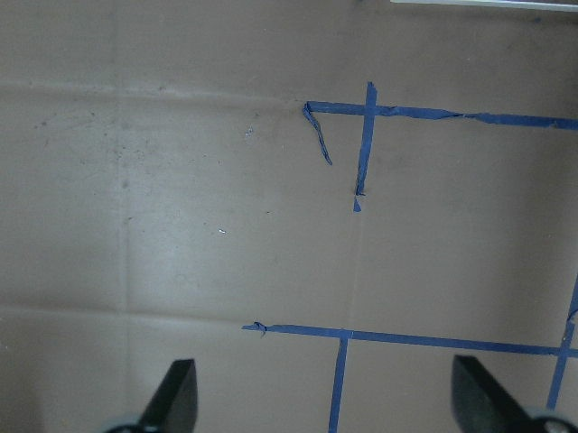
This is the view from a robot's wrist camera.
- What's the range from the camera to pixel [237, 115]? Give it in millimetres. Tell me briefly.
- The z-distance from the camera to pixel [237, 115] is 421mm.
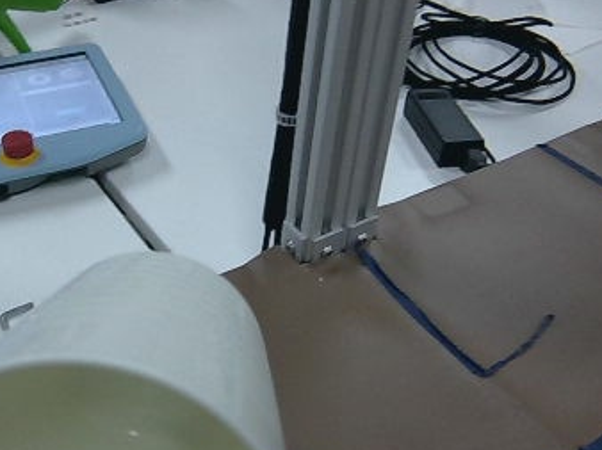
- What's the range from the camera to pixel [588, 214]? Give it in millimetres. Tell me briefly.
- The z-distance from the camera to pixel [588, 214] is 675mm.
